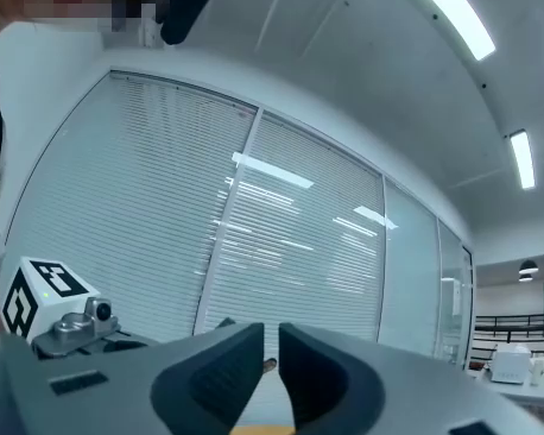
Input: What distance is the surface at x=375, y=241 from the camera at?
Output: 112.7 centimetres
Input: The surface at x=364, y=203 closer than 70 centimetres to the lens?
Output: no
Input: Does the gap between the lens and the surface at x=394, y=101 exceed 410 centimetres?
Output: no
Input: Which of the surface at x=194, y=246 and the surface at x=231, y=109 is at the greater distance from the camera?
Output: the surface at x=231, y=109
